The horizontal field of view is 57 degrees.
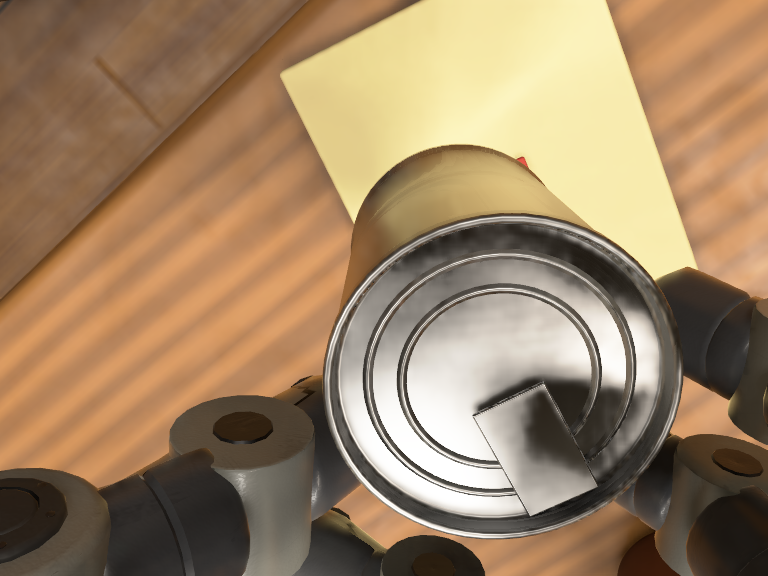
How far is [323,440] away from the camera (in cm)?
13.2

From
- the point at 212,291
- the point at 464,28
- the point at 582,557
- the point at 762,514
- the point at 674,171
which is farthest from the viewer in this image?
the point at 582,557

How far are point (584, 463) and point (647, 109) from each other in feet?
0.627

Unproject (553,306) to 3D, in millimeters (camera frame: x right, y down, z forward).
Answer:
(29, 3, 119)

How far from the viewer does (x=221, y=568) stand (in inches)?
4.36

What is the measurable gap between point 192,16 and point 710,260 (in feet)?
3.064

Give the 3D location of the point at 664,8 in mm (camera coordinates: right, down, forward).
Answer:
(105, -104, 262)

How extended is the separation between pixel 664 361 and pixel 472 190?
0.046 m

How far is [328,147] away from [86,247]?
0.371 feet

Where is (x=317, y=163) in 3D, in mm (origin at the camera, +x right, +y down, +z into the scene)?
(-27, -50, 283)

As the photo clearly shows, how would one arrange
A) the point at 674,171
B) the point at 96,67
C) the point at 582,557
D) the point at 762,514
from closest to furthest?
the point at 762,514 → the point at 674,171 → the point at 582,557 → the point at 96,67

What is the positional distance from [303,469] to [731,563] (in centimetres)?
7.2

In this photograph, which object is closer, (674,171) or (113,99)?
(674,171)

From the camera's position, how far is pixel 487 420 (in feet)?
0.406

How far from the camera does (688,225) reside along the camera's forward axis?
0.289 m

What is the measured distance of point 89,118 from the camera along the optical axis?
3.558 ft

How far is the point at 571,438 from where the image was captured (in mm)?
125

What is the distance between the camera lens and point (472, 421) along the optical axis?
0.126 meters

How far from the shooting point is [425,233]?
0.366 feet

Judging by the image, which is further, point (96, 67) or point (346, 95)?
point (96, 67)

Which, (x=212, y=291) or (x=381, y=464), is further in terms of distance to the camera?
(x=212, y=291)

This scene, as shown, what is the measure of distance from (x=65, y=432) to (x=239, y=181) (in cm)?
14.8

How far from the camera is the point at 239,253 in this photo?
29.6 centimetres
